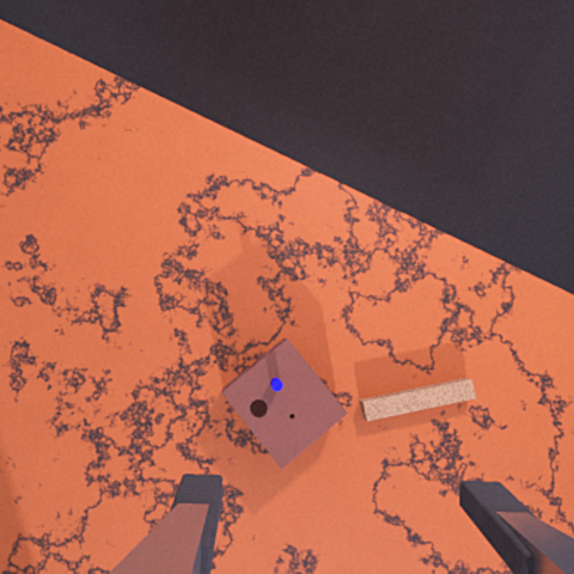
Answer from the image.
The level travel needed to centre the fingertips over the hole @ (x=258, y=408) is 2 cm.
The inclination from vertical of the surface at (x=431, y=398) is 90 degrees.
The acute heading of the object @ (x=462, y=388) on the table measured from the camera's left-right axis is 12 degrees.
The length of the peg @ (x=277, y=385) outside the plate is 2 cm.
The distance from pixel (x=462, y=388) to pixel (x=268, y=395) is 17 cm.
